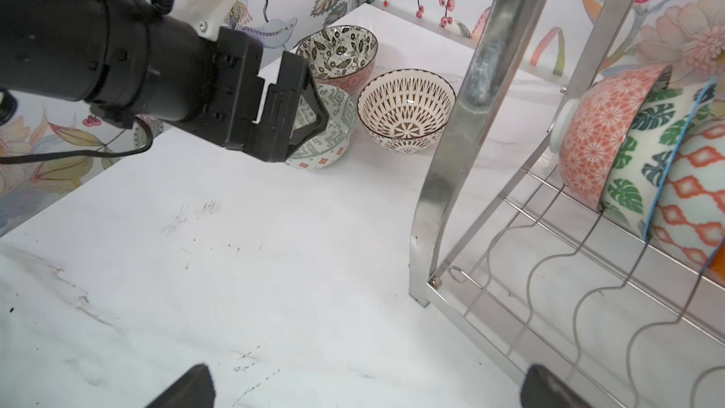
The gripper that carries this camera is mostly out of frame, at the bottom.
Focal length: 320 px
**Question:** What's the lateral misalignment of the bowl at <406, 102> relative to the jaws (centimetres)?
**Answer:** Right by 6.0 centimetres

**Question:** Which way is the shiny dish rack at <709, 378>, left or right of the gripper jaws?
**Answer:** Right

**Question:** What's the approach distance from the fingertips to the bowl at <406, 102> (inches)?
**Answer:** 14.4 inches

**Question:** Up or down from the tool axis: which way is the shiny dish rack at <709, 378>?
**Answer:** Down

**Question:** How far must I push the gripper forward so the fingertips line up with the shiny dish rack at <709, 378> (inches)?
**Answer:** 3.8 inches

